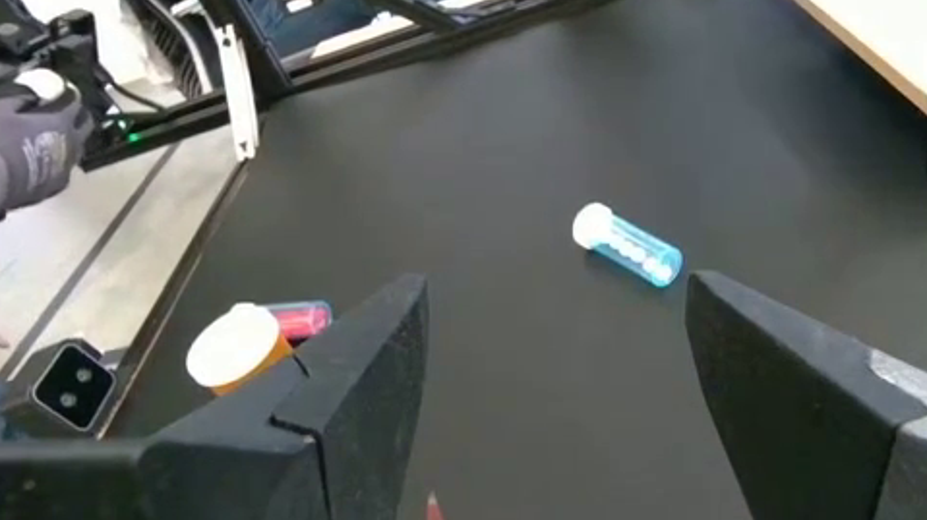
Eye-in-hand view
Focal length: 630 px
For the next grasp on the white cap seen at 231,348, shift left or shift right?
left
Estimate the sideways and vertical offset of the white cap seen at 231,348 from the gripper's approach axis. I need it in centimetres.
left: 15.3, down: 12.6
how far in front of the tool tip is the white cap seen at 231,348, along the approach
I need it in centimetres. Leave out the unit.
17.0
